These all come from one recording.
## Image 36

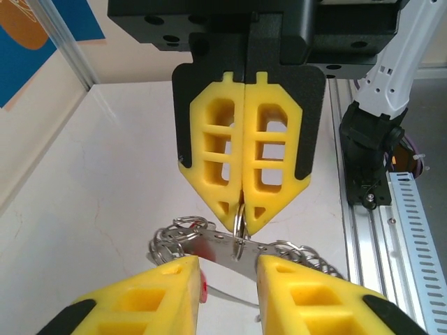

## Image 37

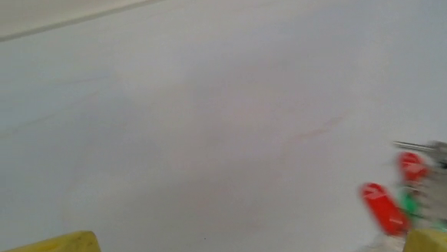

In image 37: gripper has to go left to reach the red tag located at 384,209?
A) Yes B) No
B) No
